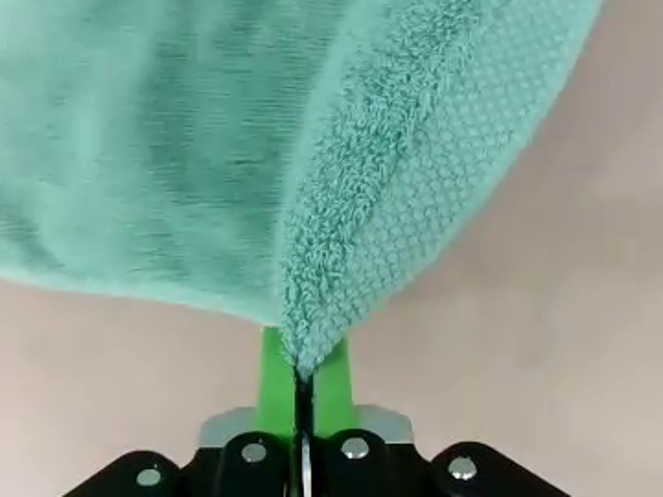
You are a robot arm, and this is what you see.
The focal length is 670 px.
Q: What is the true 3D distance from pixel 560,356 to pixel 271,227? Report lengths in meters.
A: About 0.119 m.
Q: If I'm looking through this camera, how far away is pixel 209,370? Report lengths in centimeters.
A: Its depth is about 26.2 cm.
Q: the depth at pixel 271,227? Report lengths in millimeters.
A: That's 233 mm.
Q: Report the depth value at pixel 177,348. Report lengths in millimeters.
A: I'd say 259 mm.
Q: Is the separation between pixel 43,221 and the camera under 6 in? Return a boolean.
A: false
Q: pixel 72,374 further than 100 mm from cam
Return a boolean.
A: true
